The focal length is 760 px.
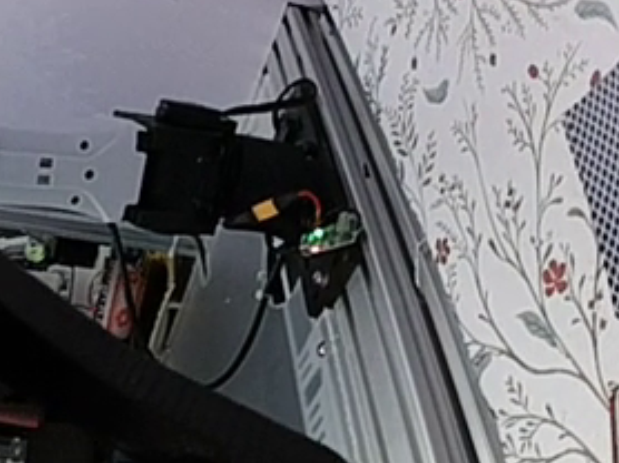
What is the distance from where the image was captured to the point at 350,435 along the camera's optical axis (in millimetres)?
439

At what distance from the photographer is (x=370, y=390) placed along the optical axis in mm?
433

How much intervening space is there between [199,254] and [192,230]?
13.93 inches

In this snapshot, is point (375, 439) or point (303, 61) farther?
point (303, 61)

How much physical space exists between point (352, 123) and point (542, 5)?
20.2 centimetres

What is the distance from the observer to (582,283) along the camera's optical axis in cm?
28.7

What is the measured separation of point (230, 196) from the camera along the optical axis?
51.6cm

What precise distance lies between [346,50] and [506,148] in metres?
0.243

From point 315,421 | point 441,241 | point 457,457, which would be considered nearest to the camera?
point 457,457

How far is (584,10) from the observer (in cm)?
30.5

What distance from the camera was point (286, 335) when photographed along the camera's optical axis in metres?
0.567

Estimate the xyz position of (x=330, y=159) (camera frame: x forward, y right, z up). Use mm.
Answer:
(531, 15, 50)

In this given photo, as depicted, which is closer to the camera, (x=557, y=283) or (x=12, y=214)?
(x=557, y=283)

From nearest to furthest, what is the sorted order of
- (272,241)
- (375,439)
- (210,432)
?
(210,432), (375,439), (272,241)

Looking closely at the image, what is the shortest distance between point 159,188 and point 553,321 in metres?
0.269

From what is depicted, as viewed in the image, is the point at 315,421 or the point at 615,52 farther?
the point at 315,421

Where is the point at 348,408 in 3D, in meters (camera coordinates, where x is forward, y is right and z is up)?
(0.450, 0.024, -0.106)

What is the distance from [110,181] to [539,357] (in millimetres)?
277

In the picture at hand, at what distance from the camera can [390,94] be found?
47.0cm

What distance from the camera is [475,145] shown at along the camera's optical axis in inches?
14.74

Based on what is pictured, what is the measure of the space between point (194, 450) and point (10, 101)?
70.3 cm

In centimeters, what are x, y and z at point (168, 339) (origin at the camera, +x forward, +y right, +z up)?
(94.4, -17.8, -13.7)

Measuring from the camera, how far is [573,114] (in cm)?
27.2
